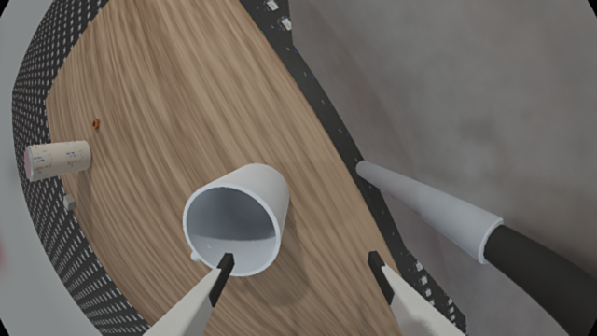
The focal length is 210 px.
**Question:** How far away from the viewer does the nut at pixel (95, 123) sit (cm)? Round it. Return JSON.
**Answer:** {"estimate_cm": 23}

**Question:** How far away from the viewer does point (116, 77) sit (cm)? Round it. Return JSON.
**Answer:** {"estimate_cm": 22}

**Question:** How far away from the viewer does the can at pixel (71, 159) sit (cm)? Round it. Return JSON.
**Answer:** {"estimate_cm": 19}

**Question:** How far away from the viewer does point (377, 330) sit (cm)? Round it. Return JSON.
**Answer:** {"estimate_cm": 28}

